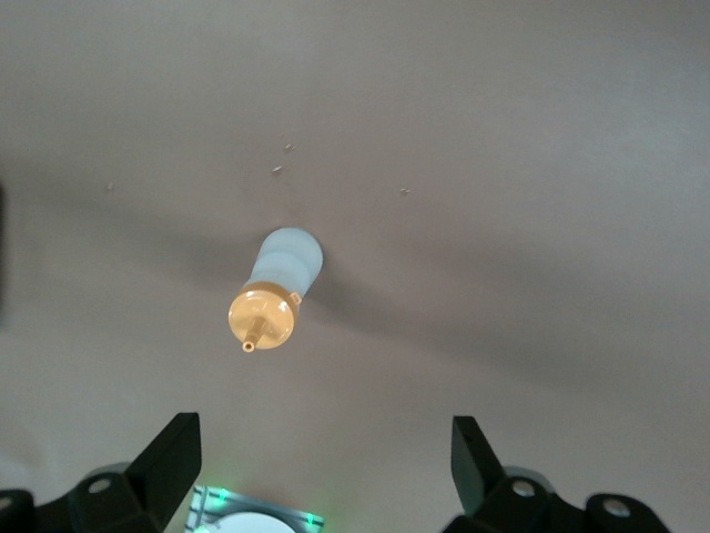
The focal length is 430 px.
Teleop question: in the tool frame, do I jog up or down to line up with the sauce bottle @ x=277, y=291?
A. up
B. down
A.

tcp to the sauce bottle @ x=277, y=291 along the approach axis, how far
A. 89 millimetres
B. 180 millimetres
B.

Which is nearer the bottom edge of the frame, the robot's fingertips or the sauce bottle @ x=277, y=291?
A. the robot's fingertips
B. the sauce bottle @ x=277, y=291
A.

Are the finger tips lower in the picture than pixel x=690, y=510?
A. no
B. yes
A.

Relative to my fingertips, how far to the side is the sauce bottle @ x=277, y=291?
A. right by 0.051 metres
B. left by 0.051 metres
B.

